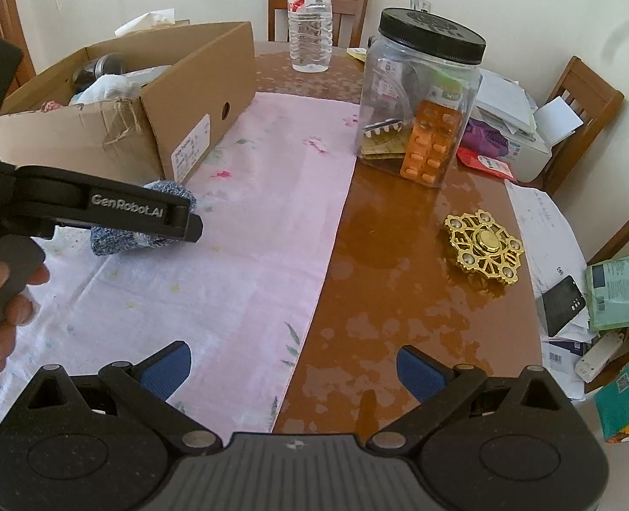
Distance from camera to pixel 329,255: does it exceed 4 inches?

Yes

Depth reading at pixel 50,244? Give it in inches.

8.6

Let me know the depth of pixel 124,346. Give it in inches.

6.8

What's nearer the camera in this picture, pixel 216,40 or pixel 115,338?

pixel 115,338

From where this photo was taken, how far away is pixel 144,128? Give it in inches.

7.4

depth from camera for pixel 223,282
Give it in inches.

8.2

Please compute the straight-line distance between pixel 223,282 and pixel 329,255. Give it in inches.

3.0

